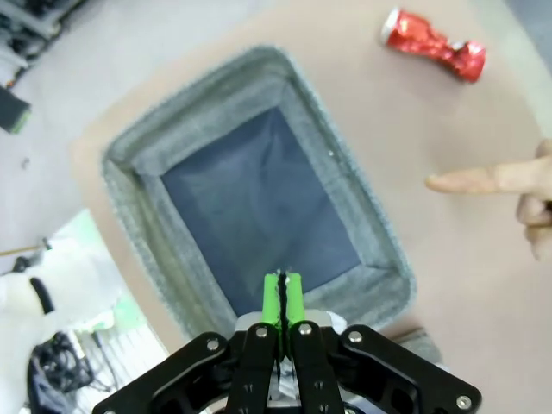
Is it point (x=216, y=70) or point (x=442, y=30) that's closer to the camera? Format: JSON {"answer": "point (x=216, y=70)"}
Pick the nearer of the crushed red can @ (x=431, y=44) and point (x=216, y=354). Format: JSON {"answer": "point (x=216, y=354)"}
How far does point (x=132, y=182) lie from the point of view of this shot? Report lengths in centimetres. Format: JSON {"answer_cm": 33.7}
